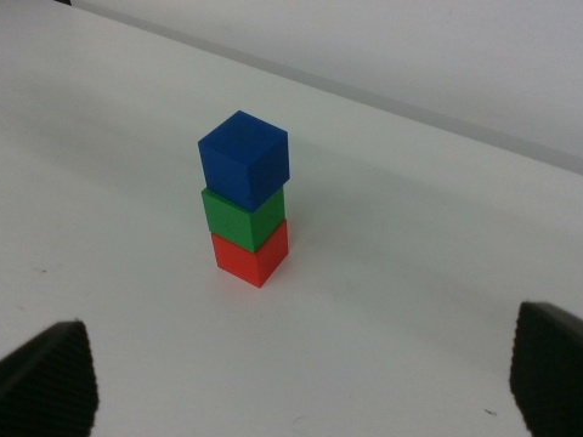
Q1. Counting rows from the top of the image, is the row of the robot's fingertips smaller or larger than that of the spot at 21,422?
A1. Smaller

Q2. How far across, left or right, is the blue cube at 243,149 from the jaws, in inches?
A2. Left 1.4 in

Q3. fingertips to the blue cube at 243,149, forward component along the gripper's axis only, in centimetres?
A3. Roughly 30.6 cm

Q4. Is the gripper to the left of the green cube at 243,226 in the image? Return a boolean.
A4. False

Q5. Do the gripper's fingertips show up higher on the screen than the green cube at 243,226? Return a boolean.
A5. False

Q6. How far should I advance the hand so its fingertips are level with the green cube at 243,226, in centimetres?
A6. Roughly 31.8 cm

